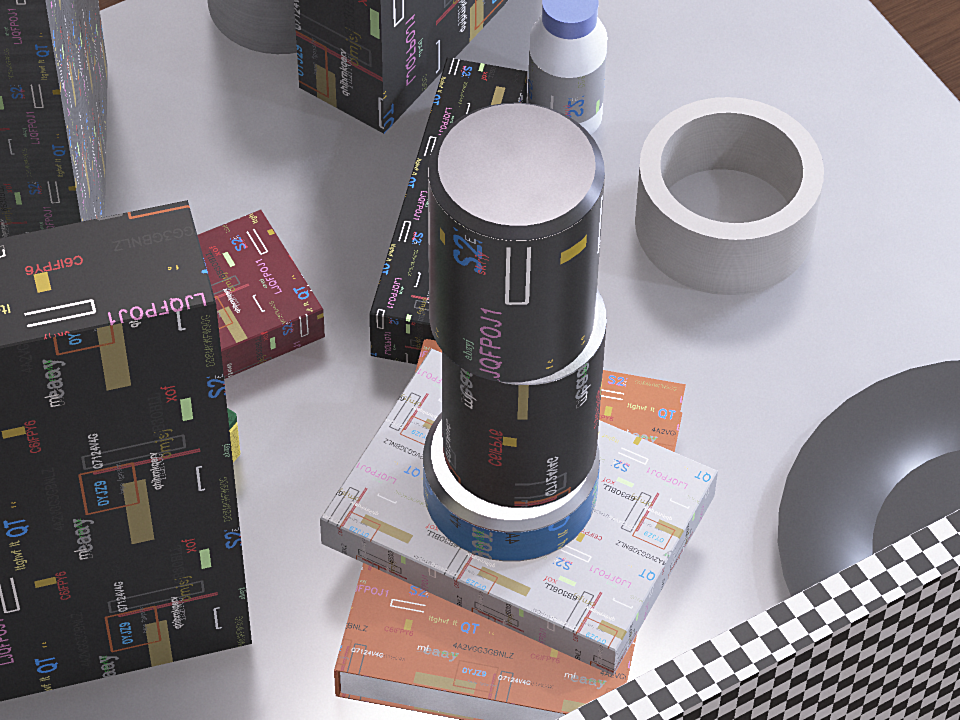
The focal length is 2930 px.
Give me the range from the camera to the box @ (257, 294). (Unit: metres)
1.53

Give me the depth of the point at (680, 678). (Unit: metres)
1.05

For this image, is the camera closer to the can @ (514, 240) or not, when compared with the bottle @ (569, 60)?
Yes

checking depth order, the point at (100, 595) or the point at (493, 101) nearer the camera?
point at (100, 595)

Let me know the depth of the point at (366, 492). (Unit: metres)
1.43

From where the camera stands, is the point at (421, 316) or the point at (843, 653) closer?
point at (843, 653)

